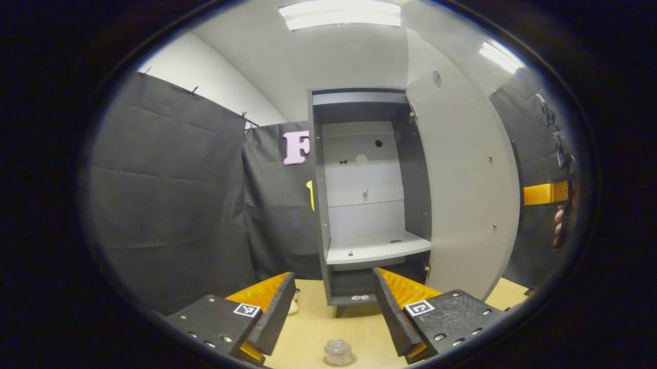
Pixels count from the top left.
> Depth to the cabinet shelf at 377,250, please. No need to be exact.
50cm.
> How far away does the surface at 440,272 sit from the point where this was shot? No need to be exact.
35cm.
> Depth to the surface at 225,176, please. No need to be exact.
102cm.
> Can you tell how far the surface at 303,272 is from the camera? No need to be exact.
104cm.
> From the camera, how far is the surface at 447,187? No need to be exact.
37cm.
